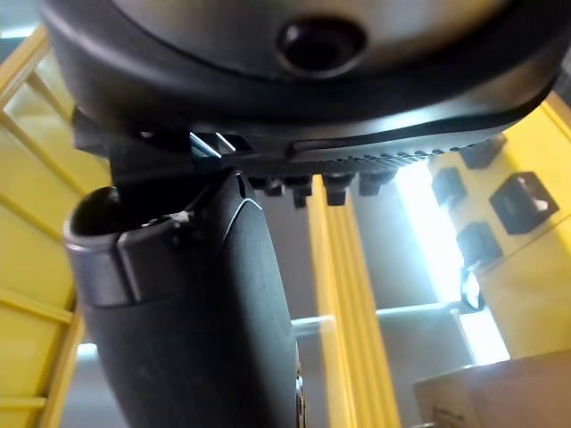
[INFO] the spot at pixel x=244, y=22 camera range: 2 in.
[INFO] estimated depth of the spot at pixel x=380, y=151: 3 in.
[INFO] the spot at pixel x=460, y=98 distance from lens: 2 in.
